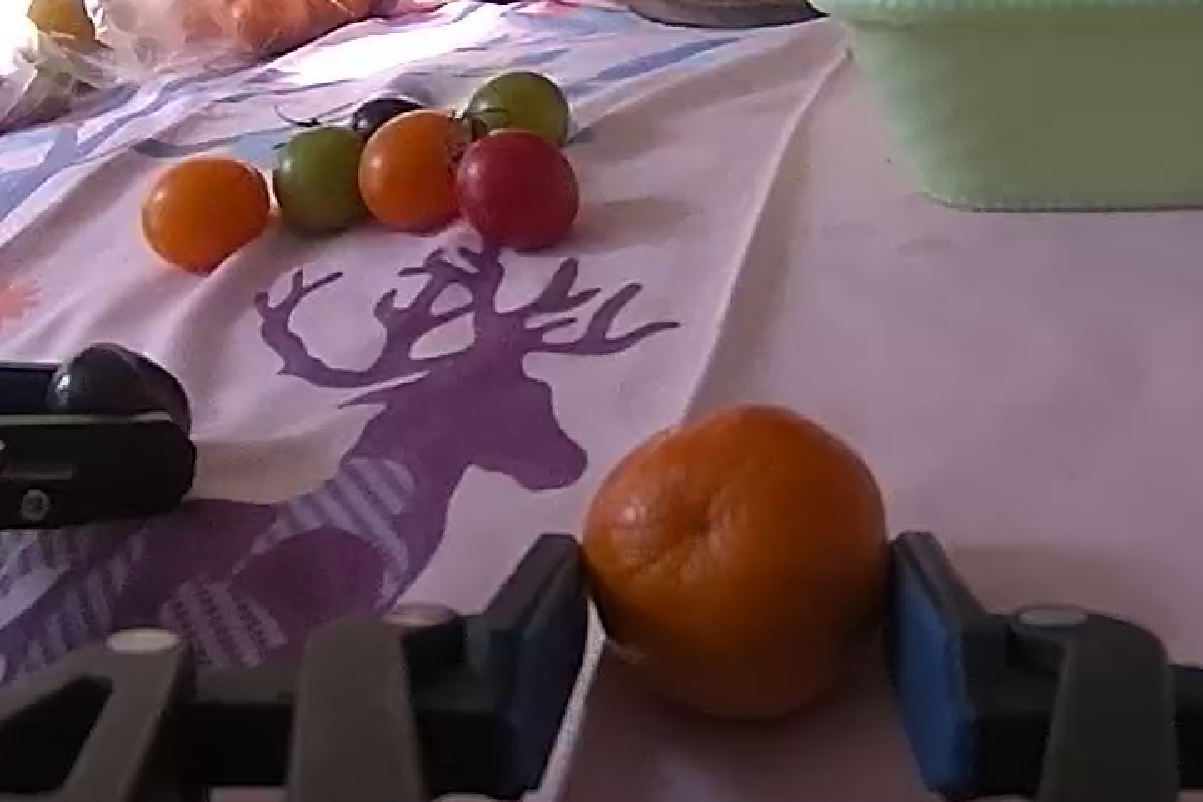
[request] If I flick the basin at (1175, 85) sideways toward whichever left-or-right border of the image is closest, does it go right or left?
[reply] Right.
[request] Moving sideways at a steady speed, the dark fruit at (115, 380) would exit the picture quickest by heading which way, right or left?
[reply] Left.
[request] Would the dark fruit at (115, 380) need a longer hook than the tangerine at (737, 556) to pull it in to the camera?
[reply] Yes.
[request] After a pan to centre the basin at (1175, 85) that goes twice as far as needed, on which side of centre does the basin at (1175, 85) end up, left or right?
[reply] Left.
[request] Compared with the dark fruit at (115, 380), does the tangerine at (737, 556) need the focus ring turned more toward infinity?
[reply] No.
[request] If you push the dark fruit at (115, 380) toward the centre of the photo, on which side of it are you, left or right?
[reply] Left.
